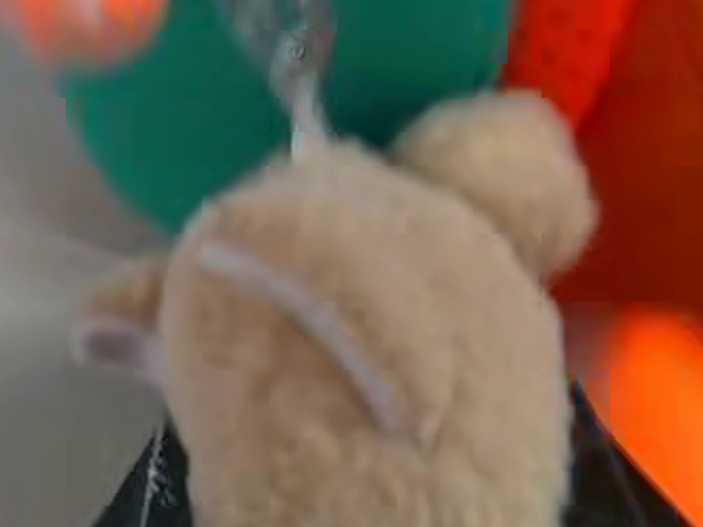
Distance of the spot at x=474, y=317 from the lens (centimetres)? 7
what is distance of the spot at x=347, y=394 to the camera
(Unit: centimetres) 6
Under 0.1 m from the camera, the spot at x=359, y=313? yes
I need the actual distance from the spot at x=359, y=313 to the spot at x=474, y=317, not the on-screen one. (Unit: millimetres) 9
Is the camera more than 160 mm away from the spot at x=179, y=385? no
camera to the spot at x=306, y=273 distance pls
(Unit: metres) 0.06
